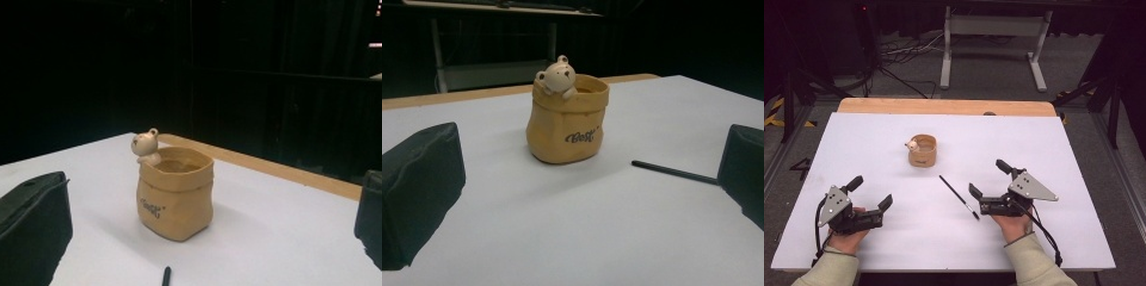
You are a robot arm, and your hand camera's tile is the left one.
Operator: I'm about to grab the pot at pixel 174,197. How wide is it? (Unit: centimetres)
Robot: approx. 8 centimetres
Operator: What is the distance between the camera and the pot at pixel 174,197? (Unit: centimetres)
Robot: approx. 28 centimetres
